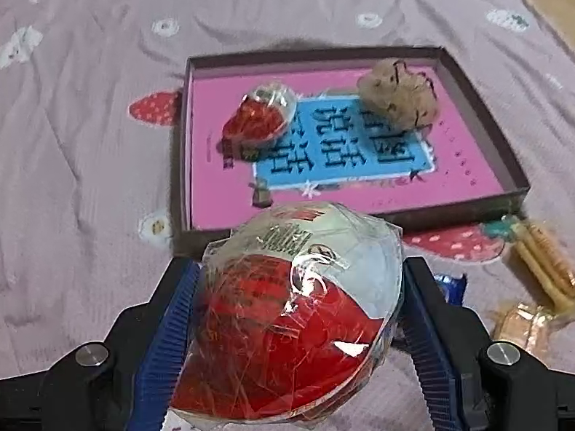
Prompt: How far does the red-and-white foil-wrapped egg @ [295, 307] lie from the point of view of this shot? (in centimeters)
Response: Its depth is about 9.3 centimeters.

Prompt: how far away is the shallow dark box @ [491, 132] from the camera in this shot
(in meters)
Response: 0.437 meters.

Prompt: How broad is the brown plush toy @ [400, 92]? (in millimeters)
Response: Close to 86 millimeters.

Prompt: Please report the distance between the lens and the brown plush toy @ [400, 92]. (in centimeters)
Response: Maybe 42.0 centimeters.

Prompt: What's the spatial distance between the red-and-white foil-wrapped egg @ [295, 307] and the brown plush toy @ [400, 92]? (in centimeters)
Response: 35.2 centimeters or so.

